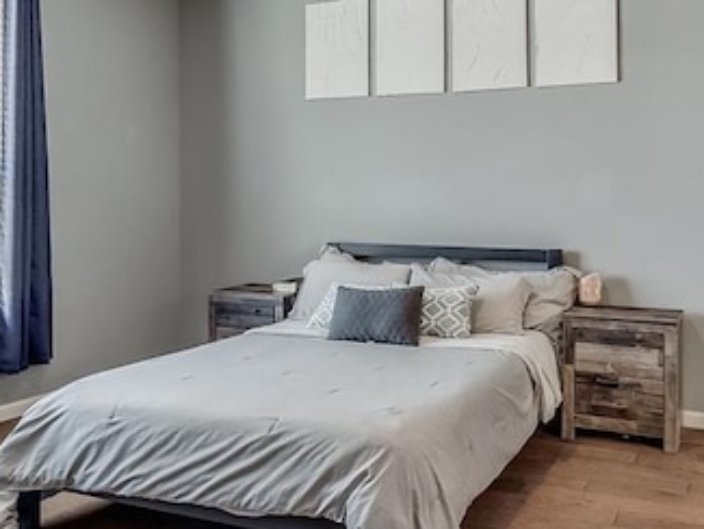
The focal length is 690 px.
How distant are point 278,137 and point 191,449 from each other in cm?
282

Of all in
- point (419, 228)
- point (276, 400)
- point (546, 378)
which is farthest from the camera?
point (419, 228)

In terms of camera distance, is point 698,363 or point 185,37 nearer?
point 698,363

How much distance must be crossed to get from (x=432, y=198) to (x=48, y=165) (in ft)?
7.57

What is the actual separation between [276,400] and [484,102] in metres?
2.35

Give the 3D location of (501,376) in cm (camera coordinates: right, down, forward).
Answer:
(64, 47, 293)

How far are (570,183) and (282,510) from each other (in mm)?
2471

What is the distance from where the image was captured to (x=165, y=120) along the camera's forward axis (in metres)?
5.23

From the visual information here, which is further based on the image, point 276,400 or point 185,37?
point 185,37

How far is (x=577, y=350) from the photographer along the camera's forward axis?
3.53 m

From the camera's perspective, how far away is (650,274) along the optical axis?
3687 mm

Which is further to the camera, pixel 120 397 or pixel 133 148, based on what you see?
pixel 133 148

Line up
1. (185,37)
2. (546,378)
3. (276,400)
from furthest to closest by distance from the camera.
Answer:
(185,37)
(546,378)
(276,400)

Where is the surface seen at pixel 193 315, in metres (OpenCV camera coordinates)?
(-1.12, 0.35, 5.42)

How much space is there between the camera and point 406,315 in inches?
135

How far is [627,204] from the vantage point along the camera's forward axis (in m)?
3.72

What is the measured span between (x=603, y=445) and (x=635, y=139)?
1669 mm

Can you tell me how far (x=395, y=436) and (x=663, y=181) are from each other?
2.32 m

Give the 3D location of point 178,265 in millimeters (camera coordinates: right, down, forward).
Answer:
(-1233, -15, 5408)

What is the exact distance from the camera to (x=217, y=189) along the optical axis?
5.22 meters

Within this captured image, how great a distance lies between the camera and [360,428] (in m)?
2.28

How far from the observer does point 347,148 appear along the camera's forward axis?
4.65 m

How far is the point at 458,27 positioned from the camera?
13.5ft
